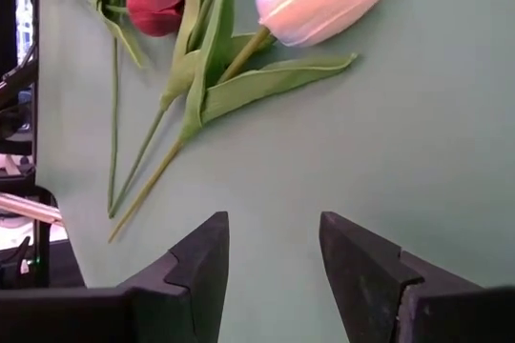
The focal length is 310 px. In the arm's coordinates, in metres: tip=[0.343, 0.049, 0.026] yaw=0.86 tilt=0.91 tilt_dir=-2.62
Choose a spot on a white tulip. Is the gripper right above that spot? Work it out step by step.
White tulip: at (312, 17)
Going straight down, the gripper lands at: (335, 211)
Gap right in the image ≈ 0.003 m
Gap up in the image ≈ 0.071 m
Image right, in the arm's axes = (cos(yaw), sin(yaw)) = (cos(0.86), sin(0.86)) = (0.652, 0.758)
Image up, in the arm's axes = (-sin(yaw), cos(yaw)) = (-0.758, 0.652)
Move = gap right * image right + gap up * image up = 0.003 * (0.652, 0.758) + 0.071 * (-0.758, 0.652) = (-0.052, 0.049) m
New position = tip + move = (0.343, 0.049) + (-0.052, 0.049) = (0.291, 0.098) m
Distance to move = sqrt((-0.052)^2 + 0.049^2) = 0.071 m
Lined up (within 0.02 m)? 0.071 >= 0.02, so no
